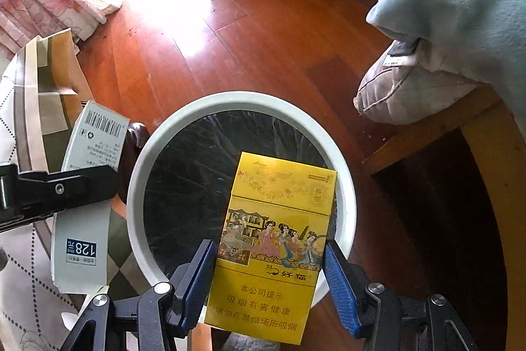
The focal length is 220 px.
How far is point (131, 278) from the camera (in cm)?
25.2
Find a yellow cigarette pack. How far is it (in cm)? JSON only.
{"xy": [271, 248], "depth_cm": 11.1}
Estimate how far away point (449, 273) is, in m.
0.402
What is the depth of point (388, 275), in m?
0.427
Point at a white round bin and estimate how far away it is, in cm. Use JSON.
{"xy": [273, 106], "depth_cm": 21.4}
